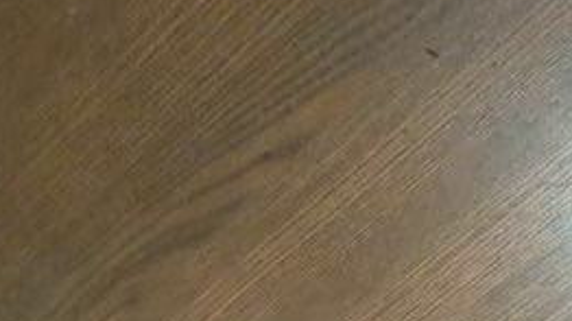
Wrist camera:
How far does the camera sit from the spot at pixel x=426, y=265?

0.292m.

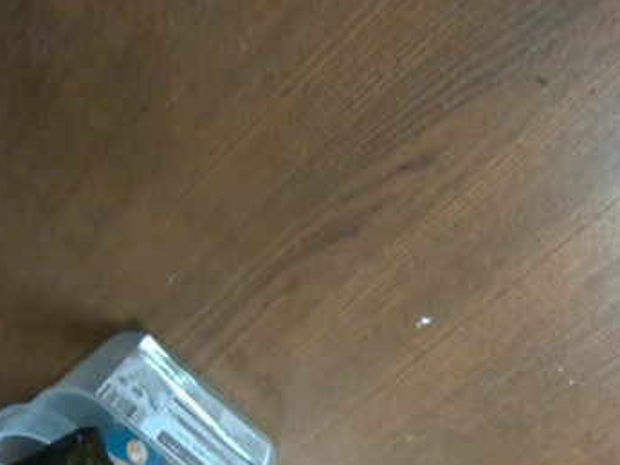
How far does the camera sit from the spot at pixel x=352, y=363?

0.312m.

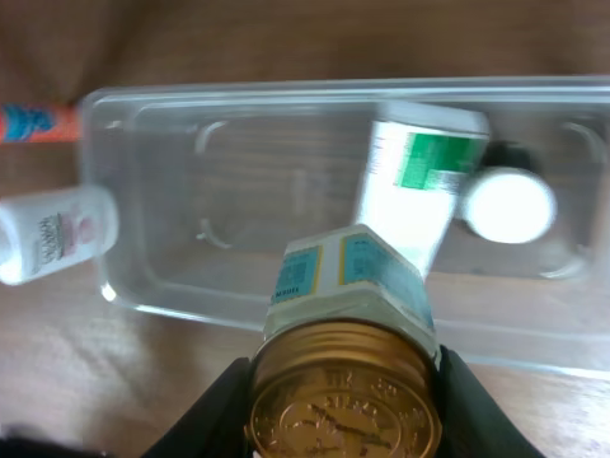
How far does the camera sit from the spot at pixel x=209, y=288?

0.365m.

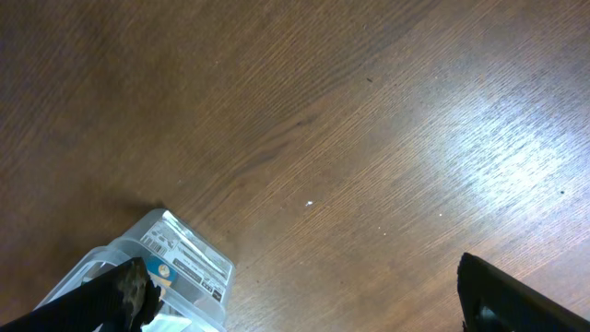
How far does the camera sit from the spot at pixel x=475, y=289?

0.080m.

